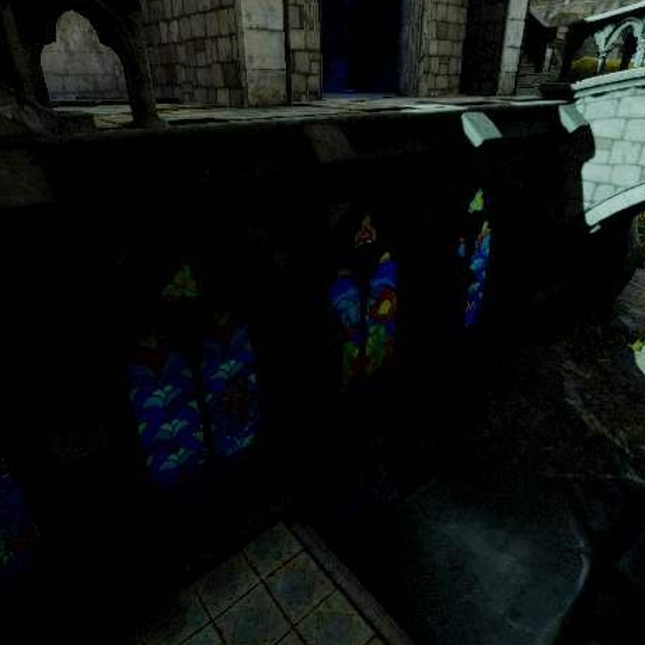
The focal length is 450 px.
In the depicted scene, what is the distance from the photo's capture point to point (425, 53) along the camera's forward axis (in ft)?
31.5

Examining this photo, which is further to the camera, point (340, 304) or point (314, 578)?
point (340, 304)

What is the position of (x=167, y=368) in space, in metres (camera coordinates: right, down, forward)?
(-6.32, 1.81, 18.76)

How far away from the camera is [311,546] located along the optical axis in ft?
23.9

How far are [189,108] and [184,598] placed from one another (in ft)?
23.2

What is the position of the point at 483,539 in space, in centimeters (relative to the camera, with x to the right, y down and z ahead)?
(272, 362, 764)

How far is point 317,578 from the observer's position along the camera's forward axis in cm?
688

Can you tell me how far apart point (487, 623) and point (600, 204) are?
8116 mm

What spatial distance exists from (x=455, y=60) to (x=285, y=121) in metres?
7.52

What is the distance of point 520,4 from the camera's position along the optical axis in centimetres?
943

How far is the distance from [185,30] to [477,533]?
9.64 metres

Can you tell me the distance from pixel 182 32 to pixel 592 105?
26.0 feet

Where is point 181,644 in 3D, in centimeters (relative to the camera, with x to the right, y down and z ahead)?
(-184, 422, 620)

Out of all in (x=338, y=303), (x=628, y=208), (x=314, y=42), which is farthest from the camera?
(x=338, y=303)

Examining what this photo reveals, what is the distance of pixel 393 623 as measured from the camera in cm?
642

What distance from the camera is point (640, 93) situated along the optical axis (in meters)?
8.04

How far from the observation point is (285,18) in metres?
6.32

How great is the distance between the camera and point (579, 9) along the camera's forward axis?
36431 mm

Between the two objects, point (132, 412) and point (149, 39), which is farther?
point (149, 39)

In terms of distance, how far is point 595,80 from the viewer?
840cm

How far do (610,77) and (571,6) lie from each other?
132 ft

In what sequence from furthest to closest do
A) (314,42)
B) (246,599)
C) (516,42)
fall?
(516,42) → (314,42) → (246,599)

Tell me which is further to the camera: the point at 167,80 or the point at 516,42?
the point at 516,42
